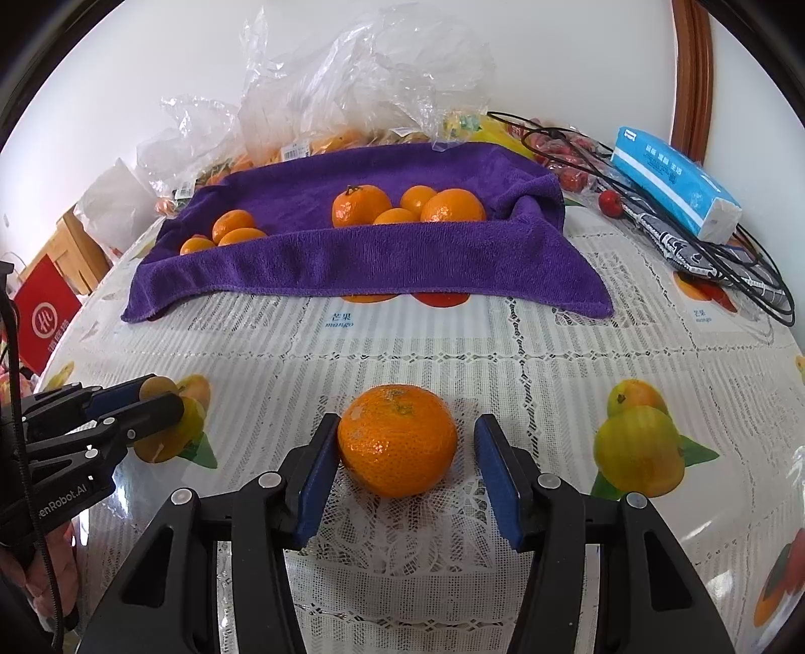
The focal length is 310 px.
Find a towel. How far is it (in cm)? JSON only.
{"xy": [518, 253], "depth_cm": 15.8}
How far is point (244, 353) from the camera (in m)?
0.165
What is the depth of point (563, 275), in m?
0.158
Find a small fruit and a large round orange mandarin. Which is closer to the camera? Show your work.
Small fruit: pixel (236, 219), depth ~ 22.2 cm
Large round orange mandarin: pixel (398, 439), depth ~ 9.2 cm
Comparison: 9.2 < 22.2
Answer: large round orange mandarin
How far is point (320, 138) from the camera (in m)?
0.345
